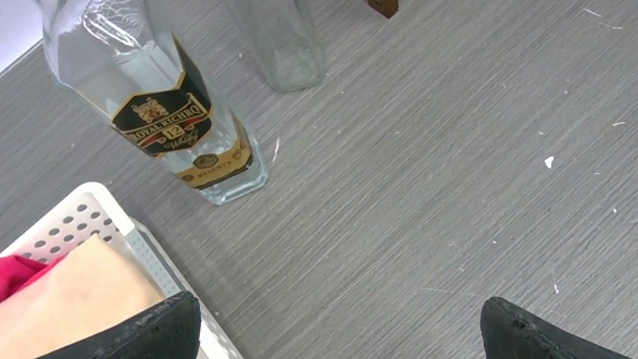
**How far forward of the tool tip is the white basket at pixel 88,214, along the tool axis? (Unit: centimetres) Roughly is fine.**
19cm.

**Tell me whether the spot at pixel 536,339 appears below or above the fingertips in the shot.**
Below.

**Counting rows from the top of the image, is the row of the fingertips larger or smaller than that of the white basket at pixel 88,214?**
Larger.

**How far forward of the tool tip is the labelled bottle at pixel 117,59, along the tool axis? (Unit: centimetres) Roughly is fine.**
16cm.

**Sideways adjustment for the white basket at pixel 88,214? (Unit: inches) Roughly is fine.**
8in left.

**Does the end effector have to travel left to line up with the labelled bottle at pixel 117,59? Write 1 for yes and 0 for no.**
1

